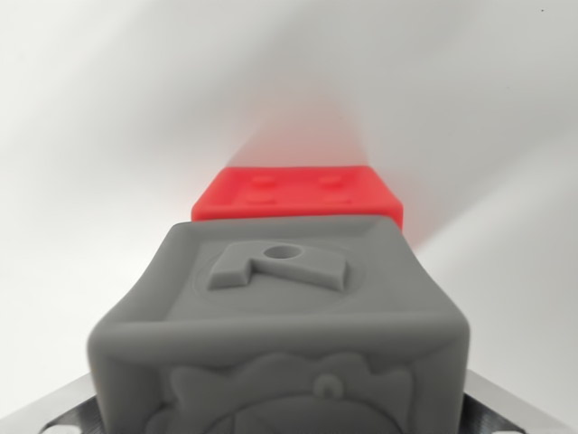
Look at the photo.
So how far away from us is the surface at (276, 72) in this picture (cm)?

15.6 centimeters

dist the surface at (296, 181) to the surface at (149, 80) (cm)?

6.2 centimeters

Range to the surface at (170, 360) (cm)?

6.9 centimeters

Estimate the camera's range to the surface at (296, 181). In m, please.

0.150 meters

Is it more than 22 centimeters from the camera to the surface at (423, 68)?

Nope

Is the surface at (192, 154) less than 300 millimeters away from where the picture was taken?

Yep

